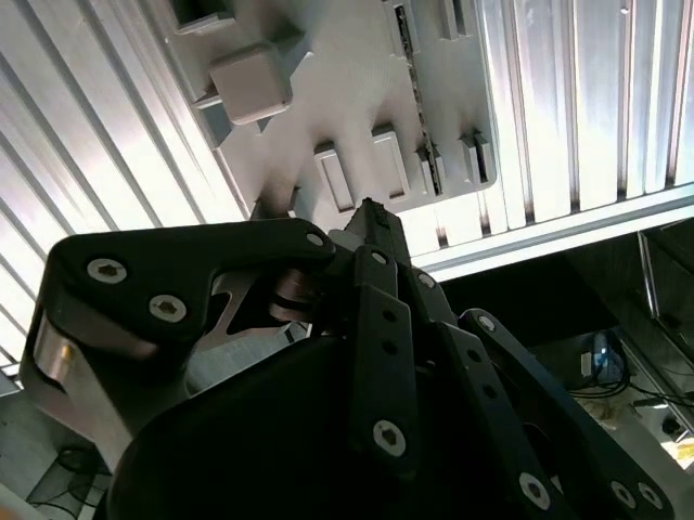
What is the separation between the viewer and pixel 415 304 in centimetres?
11.6

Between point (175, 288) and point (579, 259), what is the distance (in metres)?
1.444

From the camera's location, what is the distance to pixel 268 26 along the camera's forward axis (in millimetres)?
295

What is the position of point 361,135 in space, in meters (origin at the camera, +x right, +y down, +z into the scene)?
(0.012, -0.094, 0.334)

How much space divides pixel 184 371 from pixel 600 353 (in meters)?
1.271

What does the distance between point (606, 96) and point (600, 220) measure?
0.365 feet

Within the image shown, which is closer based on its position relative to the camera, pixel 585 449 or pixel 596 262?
pixel 585 449

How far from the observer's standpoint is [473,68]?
0.309m

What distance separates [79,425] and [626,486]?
106 millimetres

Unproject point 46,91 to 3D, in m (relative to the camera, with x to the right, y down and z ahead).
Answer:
(-0.226, -0.125, 0.320)

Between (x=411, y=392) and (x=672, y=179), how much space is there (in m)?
0.403

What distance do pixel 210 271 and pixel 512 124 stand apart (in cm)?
31.3

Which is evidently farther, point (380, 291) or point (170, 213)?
point (170, 213)

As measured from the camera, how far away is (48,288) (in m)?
0.074

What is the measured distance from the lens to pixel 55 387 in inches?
3.33

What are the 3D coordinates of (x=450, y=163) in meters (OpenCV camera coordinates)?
(0.084, -0.075, 0.346)

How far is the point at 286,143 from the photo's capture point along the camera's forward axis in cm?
33.8

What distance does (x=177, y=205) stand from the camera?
0.372m

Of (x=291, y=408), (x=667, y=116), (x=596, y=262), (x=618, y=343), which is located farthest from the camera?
(x=596, y=262)

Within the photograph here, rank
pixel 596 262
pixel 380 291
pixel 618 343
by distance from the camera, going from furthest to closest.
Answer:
pixel 596 262 > pixel 618 343 > pixel 380 291

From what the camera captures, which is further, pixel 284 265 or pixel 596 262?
pixel 596 262

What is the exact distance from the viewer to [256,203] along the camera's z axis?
0.361 m

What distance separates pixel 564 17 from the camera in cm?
29.6
